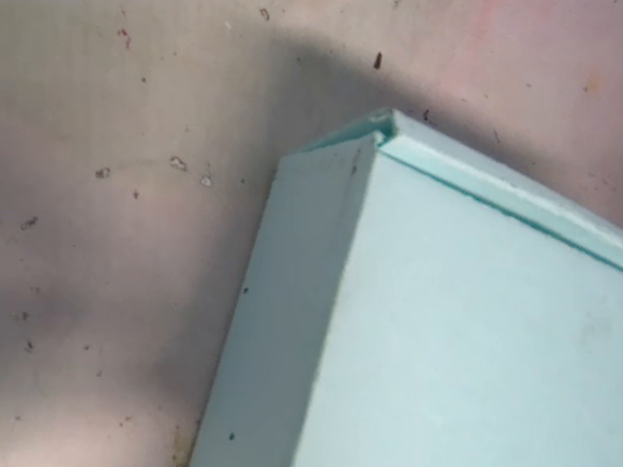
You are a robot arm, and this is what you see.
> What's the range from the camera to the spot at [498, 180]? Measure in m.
0.144 metres
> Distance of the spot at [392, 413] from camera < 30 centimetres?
Yes
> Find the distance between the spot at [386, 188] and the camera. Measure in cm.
13.1 centimetres
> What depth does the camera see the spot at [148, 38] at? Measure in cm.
14.1 centimetres
